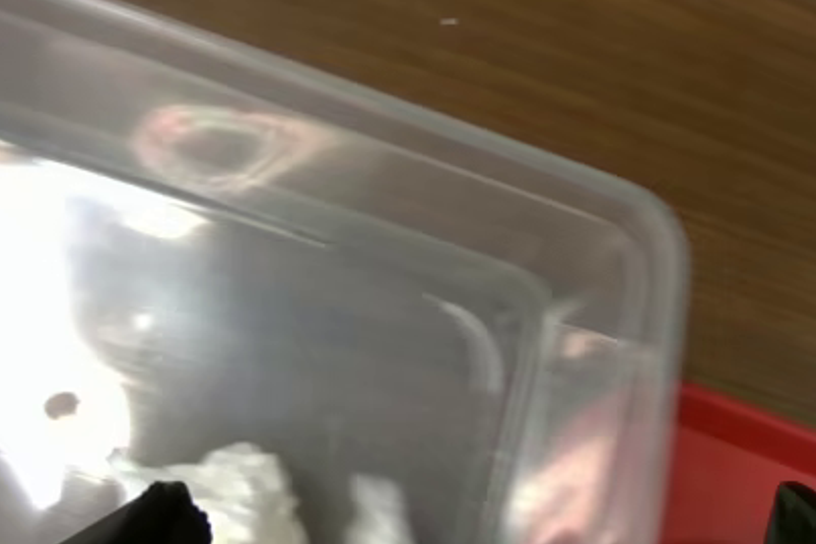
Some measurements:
Question: Give the horizontal offset in the image from the fingertips to the tissue located at <254, 526>. A rough figure will do.
Answer: left 65 millimeters

Question: From the fingertips, how far forward (along the gripper axis) is the tissue located at <254, 526>? A rough figure will do.
Answer: 65 millimeters

